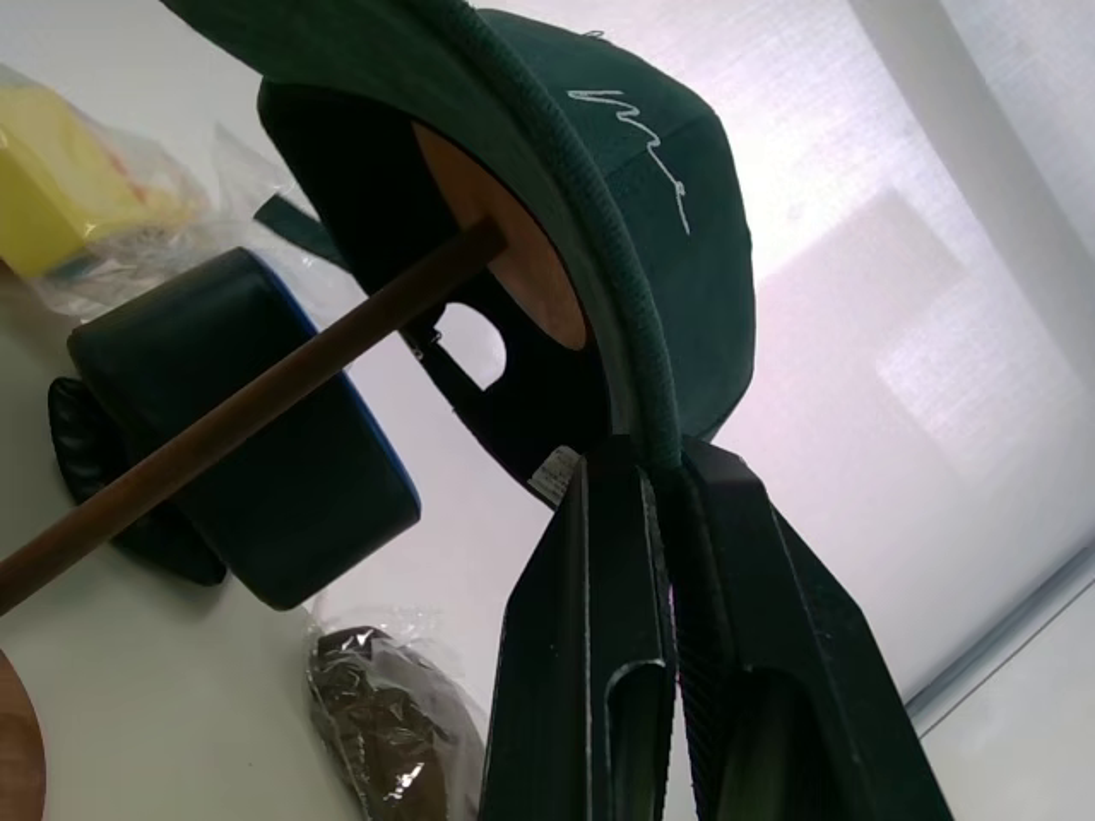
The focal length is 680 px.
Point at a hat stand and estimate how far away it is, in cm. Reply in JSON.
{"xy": [259, 413], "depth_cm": 19.3}
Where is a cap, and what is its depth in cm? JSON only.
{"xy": [565, 190], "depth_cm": 7.9}
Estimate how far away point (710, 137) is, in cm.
14.8
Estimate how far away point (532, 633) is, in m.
0.064
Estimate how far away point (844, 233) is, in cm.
68.8
